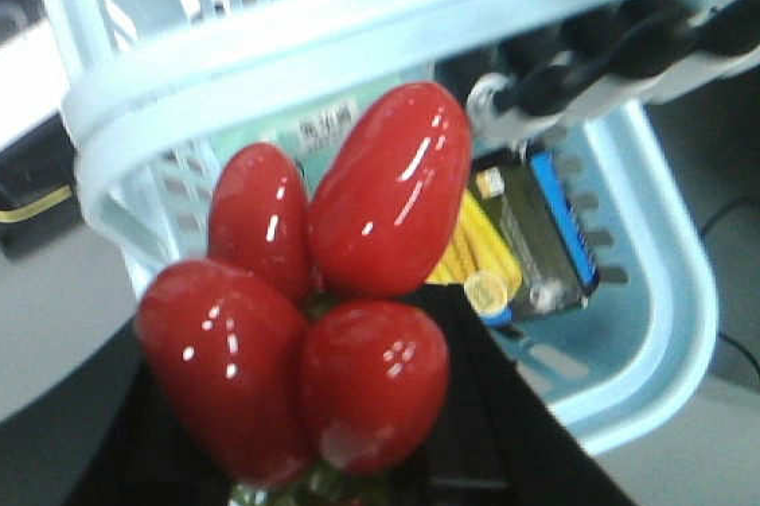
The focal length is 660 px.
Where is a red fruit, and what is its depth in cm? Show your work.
Location: (219, 335)
Edges: (185, 262), (296, 475)
Span in the image = √((296 − 185)² + (475 − 262)²) = 240 px
True span ≈ 3.0 cm
Depth = focal length × true span ÷ span in the image = 660 × 3.0 ÷ 240 = 8.2 cm
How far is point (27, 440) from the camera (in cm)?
7.0
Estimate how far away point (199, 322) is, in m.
0.078
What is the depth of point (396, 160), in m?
0.097
